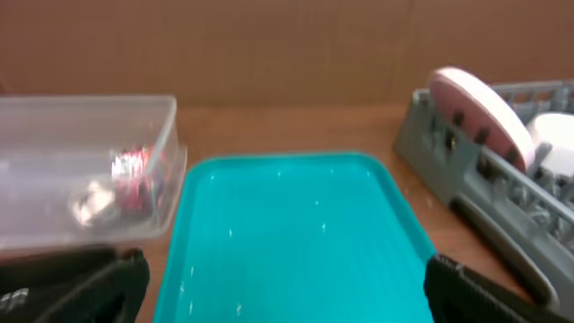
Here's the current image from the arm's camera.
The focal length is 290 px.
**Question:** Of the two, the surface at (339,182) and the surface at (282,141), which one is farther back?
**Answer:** the surface at (282,141)

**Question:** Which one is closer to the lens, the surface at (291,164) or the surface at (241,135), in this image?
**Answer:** the surface at (291,164)

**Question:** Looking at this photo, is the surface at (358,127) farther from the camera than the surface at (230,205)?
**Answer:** yes

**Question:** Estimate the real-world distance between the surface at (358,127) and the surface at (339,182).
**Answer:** 18.5 centimeters

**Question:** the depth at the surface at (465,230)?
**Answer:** 38.2 centimeters

